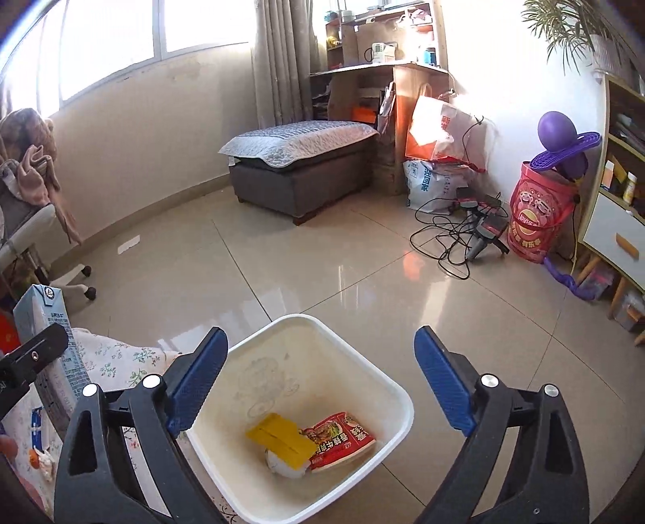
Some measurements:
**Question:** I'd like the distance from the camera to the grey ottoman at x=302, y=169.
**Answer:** approximately 950 millimeters

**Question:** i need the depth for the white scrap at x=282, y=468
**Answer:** approximately 316 millimeters

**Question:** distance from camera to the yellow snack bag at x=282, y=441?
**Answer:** approximately 345 millimeters

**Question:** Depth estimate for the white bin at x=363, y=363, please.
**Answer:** approximately 269 millimeters

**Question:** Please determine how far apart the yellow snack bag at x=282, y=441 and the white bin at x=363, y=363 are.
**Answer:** approximately 237 millimeters

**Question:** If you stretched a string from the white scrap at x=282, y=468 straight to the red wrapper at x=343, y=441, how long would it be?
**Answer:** approximately 119 millimeters

